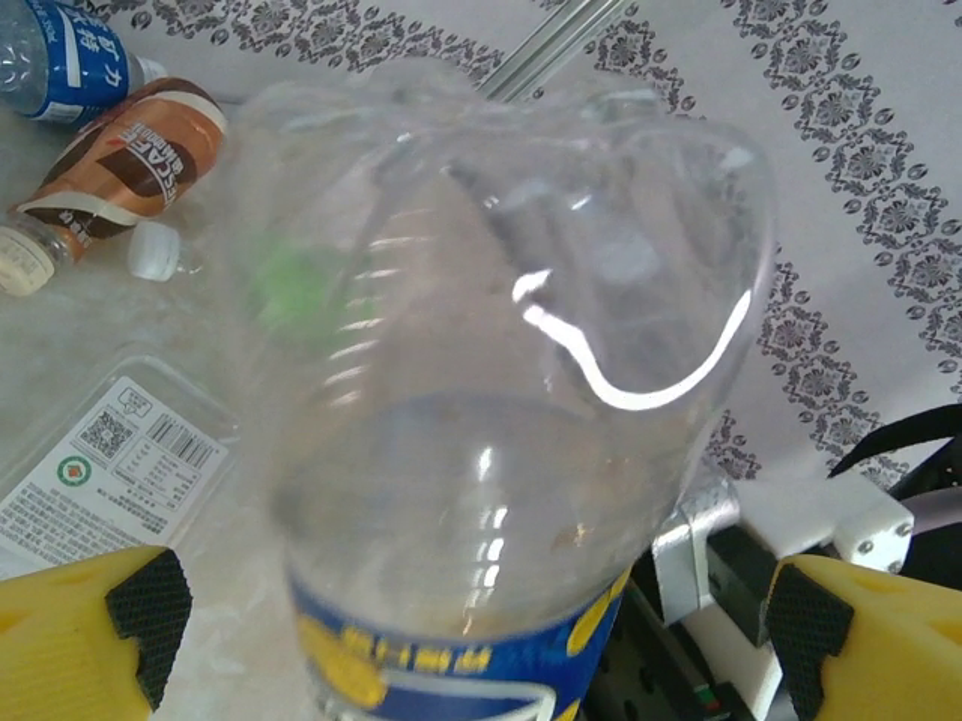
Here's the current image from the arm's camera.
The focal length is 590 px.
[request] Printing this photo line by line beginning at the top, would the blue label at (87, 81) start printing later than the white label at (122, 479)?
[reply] No.
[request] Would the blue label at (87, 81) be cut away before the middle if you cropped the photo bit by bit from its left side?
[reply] Yes.
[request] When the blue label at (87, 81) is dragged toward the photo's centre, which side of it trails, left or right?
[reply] Left.
